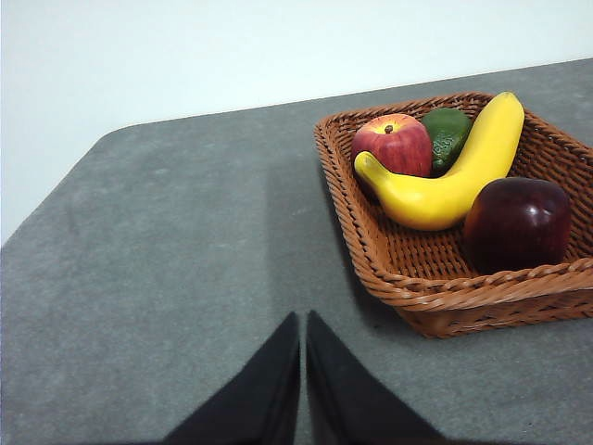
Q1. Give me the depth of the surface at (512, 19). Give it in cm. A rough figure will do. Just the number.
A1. 68

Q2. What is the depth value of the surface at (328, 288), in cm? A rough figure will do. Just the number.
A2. 31

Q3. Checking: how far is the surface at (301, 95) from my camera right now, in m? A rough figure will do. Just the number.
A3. 0.70

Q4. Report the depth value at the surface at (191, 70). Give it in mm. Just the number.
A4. 660

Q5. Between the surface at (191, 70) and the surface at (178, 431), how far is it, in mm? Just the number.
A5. 669

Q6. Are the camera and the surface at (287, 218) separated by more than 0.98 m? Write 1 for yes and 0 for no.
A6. 0

